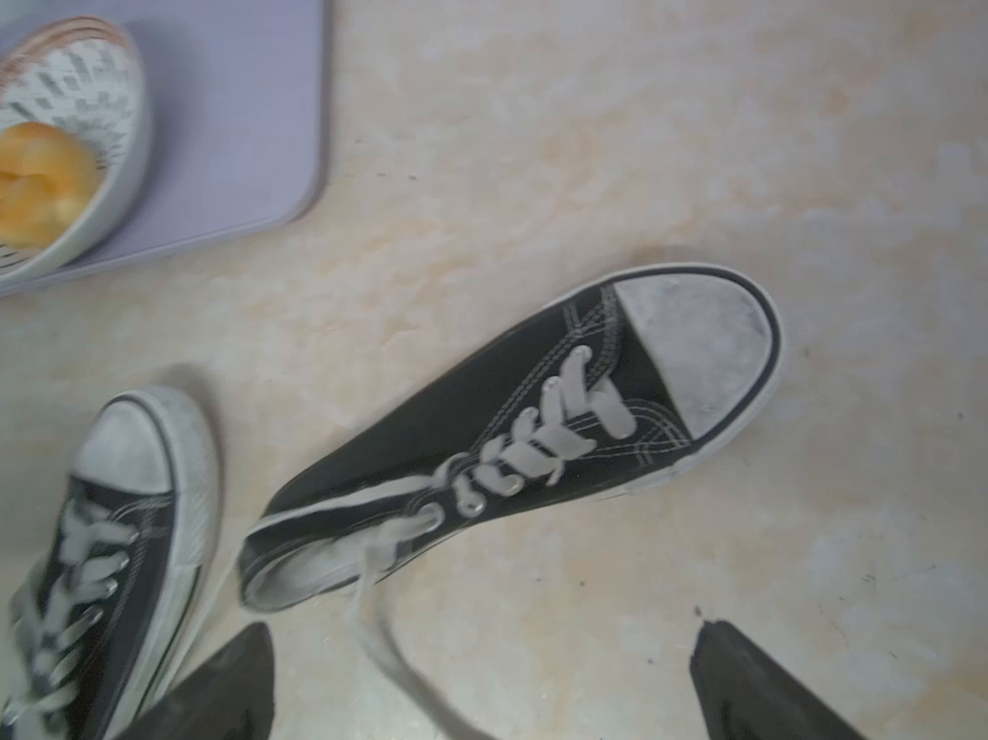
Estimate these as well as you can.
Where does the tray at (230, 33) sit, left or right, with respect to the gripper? Pretty sure it's left.
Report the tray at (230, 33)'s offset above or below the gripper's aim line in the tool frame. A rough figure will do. It's 16 centimetres up in the gripper's frame.
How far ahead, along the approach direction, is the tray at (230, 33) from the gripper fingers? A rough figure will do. Roughly 33 centimetres ahead of the tips.
